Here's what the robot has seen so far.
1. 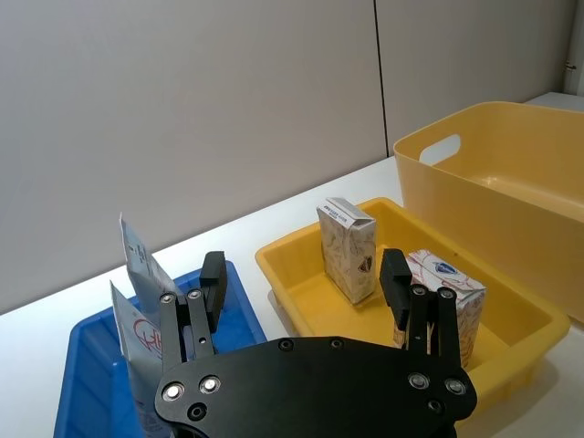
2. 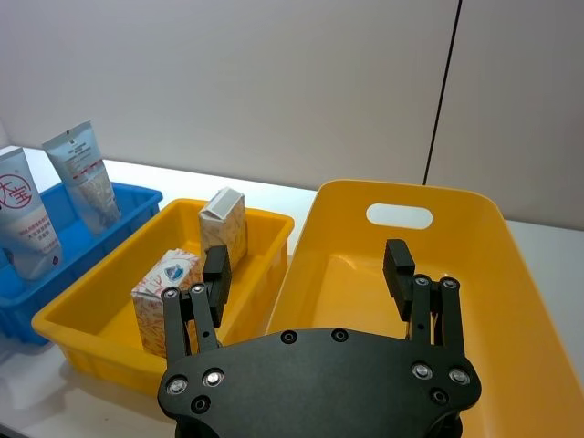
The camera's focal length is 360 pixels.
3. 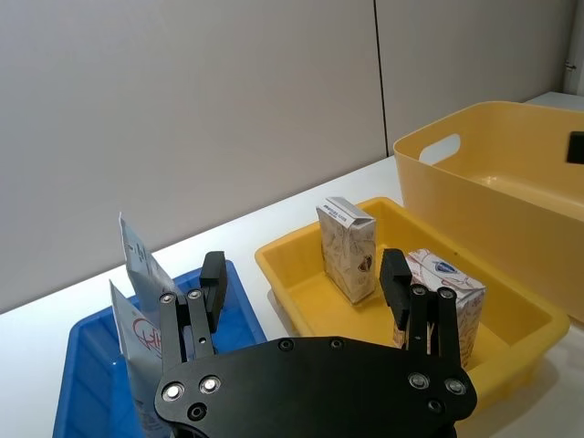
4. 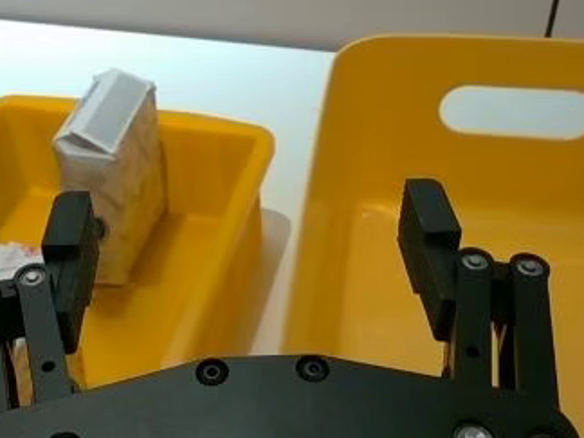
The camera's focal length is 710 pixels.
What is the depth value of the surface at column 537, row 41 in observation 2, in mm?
465 millimetres
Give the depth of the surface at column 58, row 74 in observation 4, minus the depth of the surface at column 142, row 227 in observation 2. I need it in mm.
123 millimetres
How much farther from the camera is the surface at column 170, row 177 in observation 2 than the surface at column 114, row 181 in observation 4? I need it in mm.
393 millimetres
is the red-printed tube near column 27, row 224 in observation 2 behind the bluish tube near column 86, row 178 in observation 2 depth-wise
No
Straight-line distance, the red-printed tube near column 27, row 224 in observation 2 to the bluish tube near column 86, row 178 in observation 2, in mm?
94 millimetres
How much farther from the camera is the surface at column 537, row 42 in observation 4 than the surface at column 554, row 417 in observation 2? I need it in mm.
128 millimetres
